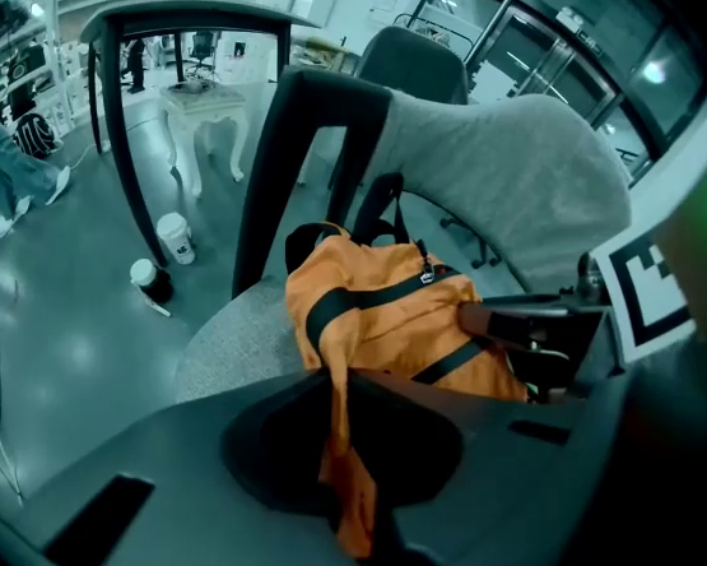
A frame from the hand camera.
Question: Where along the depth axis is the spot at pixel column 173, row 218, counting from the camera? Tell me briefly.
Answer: Looks like 396 millimetres.

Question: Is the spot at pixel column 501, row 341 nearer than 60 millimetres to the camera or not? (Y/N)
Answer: N

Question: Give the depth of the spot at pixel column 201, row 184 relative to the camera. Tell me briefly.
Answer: It's roughly 691 millimetres from the lens.

